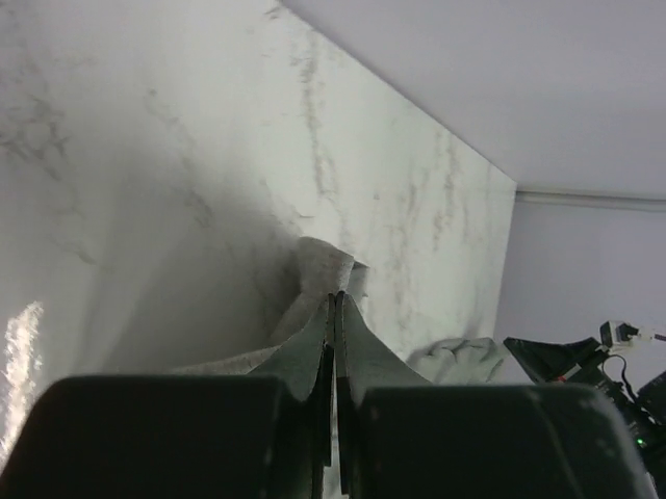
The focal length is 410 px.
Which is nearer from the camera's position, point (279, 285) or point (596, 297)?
point (279, 285)

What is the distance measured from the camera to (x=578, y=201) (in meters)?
0.754

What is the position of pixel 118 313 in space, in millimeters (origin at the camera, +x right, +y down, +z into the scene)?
(-95, 27, 173)

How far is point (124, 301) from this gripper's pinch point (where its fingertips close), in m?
0.095

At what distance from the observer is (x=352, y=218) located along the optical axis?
314 mm

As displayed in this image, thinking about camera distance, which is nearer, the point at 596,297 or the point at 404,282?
the point at 404,282

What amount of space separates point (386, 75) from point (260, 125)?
13.9 cm

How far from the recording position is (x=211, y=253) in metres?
0.210

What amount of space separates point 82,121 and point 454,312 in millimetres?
498

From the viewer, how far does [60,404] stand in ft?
0.105

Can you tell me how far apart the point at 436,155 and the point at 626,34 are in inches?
8.70

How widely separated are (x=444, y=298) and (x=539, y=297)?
15.24 inches

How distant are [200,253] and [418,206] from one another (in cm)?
26.1

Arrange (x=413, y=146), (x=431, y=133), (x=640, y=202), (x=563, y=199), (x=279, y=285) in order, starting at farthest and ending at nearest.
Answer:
(x=563, y=199), (x=640, y=202), (x=431, y=133), (x=413, y=146), (x=279, y=285)

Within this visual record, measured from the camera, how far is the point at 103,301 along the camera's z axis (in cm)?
16.8

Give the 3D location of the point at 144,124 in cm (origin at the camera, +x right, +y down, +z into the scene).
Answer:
(-8.2, -5.4, 17.1)

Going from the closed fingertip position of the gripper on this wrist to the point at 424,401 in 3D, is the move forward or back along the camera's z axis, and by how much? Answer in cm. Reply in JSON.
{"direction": "back", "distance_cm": 11.7}

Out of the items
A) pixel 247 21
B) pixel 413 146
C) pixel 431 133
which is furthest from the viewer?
pixel 431 133

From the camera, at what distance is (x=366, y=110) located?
0.308m

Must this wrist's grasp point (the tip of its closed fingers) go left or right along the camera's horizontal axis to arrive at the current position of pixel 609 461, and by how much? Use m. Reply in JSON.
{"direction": "right", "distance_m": 0.021}

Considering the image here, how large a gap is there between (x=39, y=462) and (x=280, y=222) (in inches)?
8.75

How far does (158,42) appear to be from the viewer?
171 millimetres

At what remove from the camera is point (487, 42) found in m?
0.246

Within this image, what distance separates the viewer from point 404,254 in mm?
401

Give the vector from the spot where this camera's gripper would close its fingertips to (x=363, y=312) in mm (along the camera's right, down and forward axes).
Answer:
(23, 34, 201)

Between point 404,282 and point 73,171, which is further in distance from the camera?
point 404,282

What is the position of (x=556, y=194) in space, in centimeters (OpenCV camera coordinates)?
(41.4, -10.7, 77.2)
